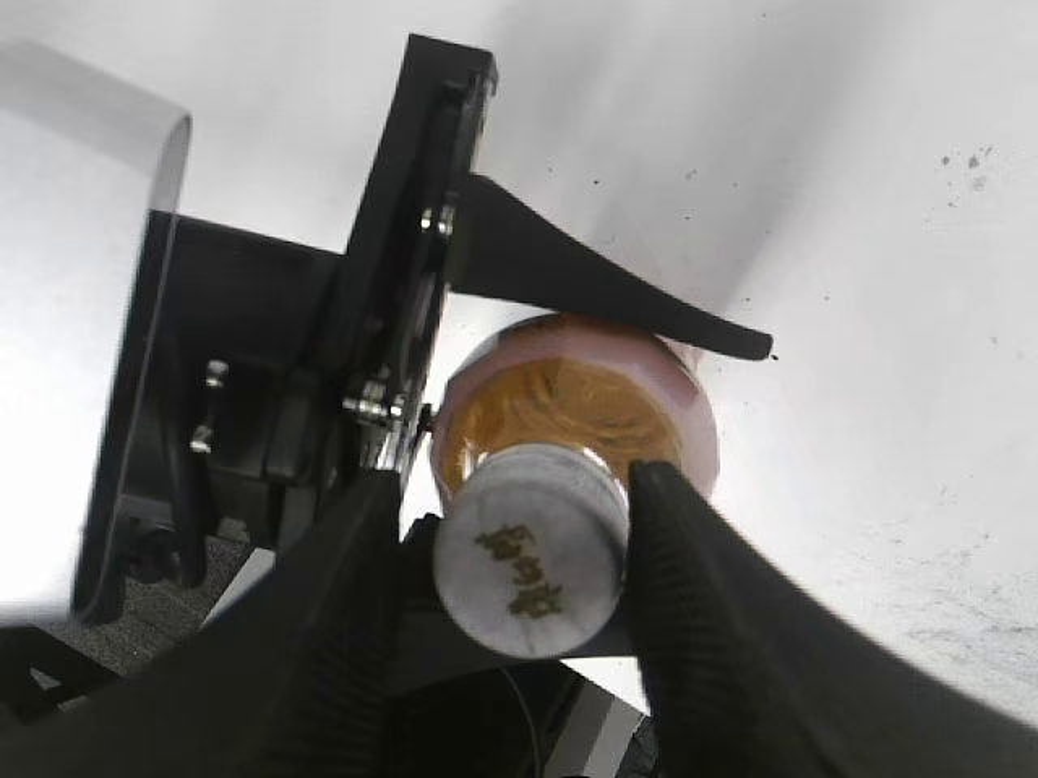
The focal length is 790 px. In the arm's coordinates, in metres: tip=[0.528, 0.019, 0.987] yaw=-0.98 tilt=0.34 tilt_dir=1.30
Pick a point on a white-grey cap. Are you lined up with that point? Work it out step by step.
White-grey cap: pixel (531, 535)
Spot straight below the gripper: (515, 525)
Offset right in the picture ≈ 0.003 m
Offset up in the picture ≈ 0.001 m
Picture right, in the arm's axes = (cos(yaw), sin(yaw)) = (cos(-0.98), sin(-0.98)) = (0.557, -0.830)
Picture up, in the arm's axes = (-sin(yaw), cos(yaw)) = (0.830, 0.557)
Move = offset right × picture right + offset up × picture up = 0.003 × (0.557, -0.830) + 0.001 × (0.830, 0.557) = (0.003, -0.002) m
Target = tip + move = (0.528, 0.019) + (0.003, -0.002) = (0.531, 0.017) m
Length of the move = √(0.003² + (-0.002)²) = 0.004 m
Lined up (within 0.02 m)? 0.004 < 0.02, so yes
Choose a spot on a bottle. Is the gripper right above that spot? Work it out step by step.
Bottle: pixel (568, 397)
Spot straight below the gripper: (515, 525)
Offset right in the picture ≈ 0.003 m
Offset up in the picture ≈ 0.012 m
Picture right, in the arm's axes = (cos(yaw), sin(yaw)) = (cos(-0.98), sin(-0.98)) = (0.557, -0.830)
Picture up, in the arm's axes = (-sin(yaw), cos(yaw)) = (0.830, 0.557)
Move = offset right × picture right + offset up × picture up = 0.003 × (0.557, -0.830) + 0.012 × (0.830, 0.557) = (0.012, 0.004) m
Target = tip + move = (0.528, 0.019) + (0.012, 0.004) = (0.540, 0.023) m
Length of the move = √(0.012² + 0.004²) = 0.013 m
Lined up (within 0.02 m)? 0.013 < 0.02, so yes
